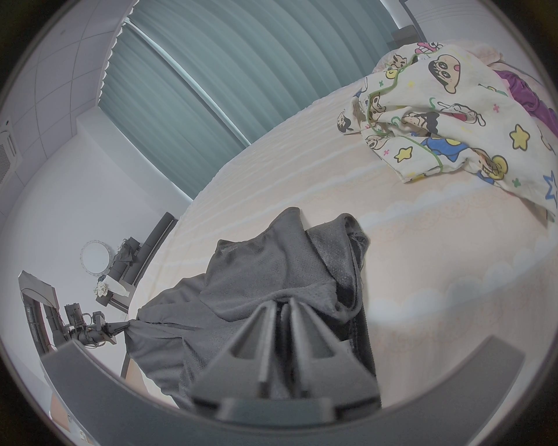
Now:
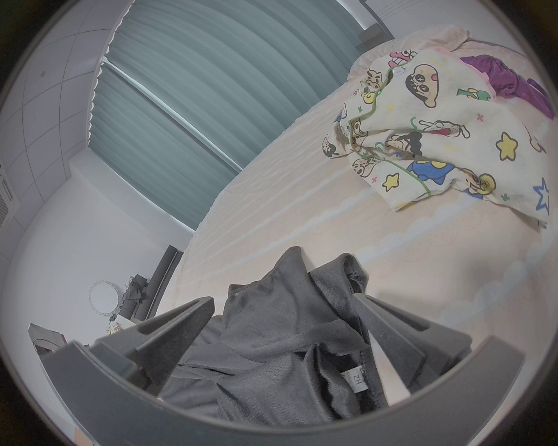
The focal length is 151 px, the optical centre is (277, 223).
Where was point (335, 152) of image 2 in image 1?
[349, 128]
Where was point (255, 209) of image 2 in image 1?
[257, 177]
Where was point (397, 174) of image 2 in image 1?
[410, 148]
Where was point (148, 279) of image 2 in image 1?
[141, 243]
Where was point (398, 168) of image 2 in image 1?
[412, 142]
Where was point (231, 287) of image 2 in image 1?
[220, 242]
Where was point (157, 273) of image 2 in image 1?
[151, 238]
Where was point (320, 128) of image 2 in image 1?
[337, 109]
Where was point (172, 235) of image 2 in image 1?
[170, 202]
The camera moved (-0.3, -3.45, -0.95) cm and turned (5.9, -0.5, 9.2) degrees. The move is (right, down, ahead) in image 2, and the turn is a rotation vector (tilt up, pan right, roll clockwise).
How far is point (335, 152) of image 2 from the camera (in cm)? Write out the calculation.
Match in image 1: (349, 128)
Lens distortion: too large to triangulate
Estimated depth ≈ 25.3 cm
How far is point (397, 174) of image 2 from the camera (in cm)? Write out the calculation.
Match in image 1: (410, 148)
Lens distortion: too large to triangulate
Estimated depth ≈ 13.1 cm
